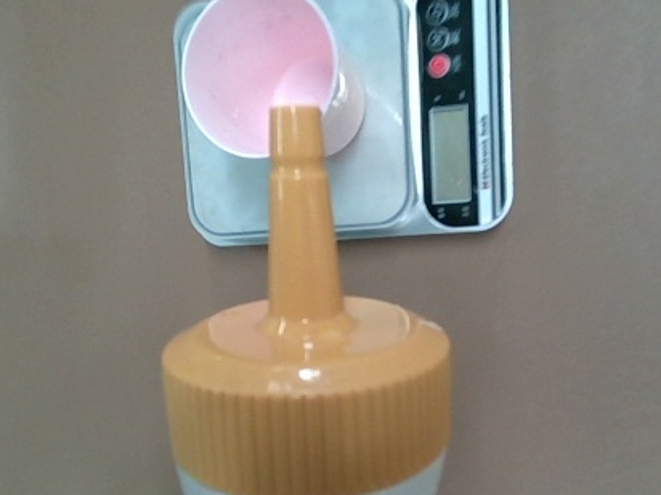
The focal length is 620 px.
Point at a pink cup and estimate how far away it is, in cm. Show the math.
Location: (262, 50)
Edge pixels: (181, 71), (340, 64)
Size in the image = sqrt((340 - 181)^2 + (71 - 64)^2) = 159 px
Actual size: about 8.0 cm
Depth = focal length * actual size / size in the image = 620 * 8.0 / 159 = 31.2 cm
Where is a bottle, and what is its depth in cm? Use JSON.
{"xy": [308, 394], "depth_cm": 8.4}
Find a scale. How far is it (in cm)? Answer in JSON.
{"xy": [425, 169], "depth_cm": 36.9}
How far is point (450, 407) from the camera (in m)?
0.407
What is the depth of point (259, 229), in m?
0.390
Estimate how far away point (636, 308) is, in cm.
36.8
